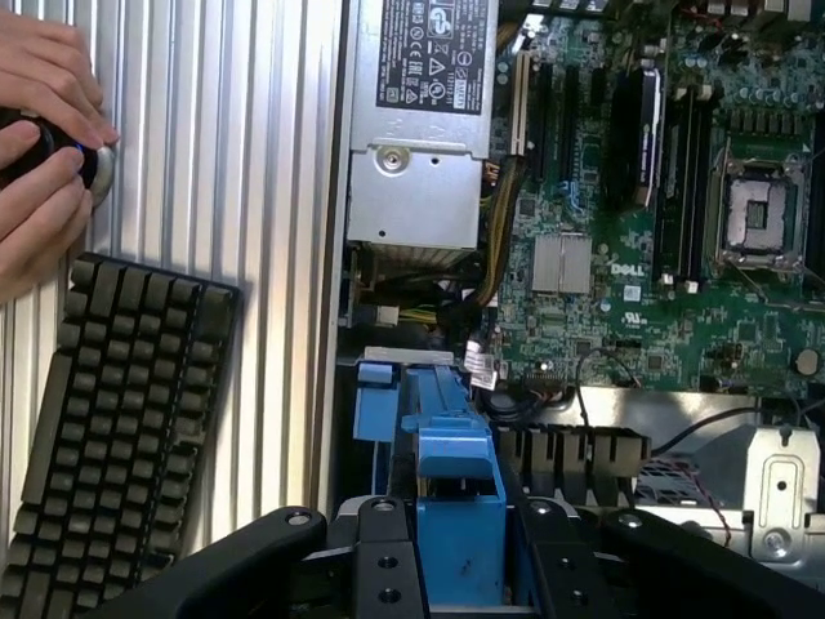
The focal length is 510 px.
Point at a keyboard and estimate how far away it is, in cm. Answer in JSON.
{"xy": [111, 437], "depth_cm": 38.0}
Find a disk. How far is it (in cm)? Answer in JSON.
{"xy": [454, 475], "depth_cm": 12.0}
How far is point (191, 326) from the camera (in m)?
0.38
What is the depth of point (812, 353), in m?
0.40
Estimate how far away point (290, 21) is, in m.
0.41
